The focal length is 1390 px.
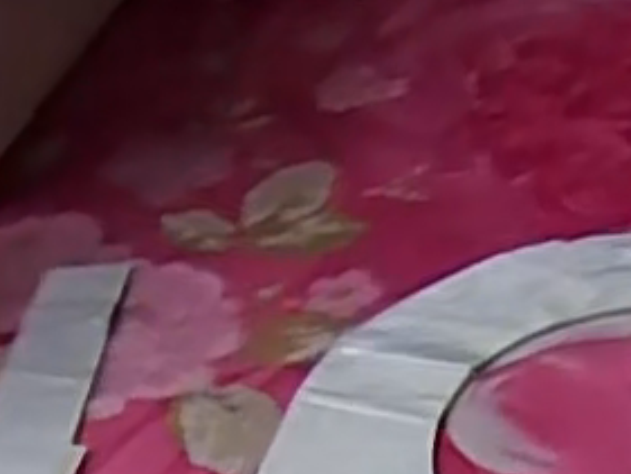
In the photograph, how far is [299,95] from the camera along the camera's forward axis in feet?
2.67

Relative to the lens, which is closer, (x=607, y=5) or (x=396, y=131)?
(x=396, y=131)

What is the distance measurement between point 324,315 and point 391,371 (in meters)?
0.06

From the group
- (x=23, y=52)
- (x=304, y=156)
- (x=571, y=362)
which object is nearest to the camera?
(x=571, y=362)

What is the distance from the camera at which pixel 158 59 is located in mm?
838

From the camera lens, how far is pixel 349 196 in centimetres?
73.0

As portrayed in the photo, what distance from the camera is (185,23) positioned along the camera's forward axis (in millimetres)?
857

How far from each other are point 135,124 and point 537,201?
248 mm

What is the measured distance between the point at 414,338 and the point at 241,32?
0.30m

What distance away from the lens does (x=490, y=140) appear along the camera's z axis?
751mm

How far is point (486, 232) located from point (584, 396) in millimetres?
125

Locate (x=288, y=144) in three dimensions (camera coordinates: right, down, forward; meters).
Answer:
(-0.015, -0.052, 0.779)

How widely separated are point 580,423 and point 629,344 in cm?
5.8

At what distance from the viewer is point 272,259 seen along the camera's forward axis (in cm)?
69.6

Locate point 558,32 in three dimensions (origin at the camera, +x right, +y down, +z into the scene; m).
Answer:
(0.150, -0.127, 0.851)

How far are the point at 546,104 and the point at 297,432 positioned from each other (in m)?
0.29

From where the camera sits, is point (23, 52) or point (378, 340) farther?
point (23, 52)

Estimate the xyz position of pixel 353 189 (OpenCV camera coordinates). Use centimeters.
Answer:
(2.0, -2.5, 73.4)

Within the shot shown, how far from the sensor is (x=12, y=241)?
29.43 inches

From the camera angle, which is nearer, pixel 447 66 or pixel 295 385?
pixel 295 385

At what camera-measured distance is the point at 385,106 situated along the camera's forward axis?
0.80 m

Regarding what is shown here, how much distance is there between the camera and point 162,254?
0.71 m

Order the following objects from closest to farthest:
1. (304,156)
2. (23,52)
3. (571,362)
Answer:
(571,362) < (304,156) < (23,52)
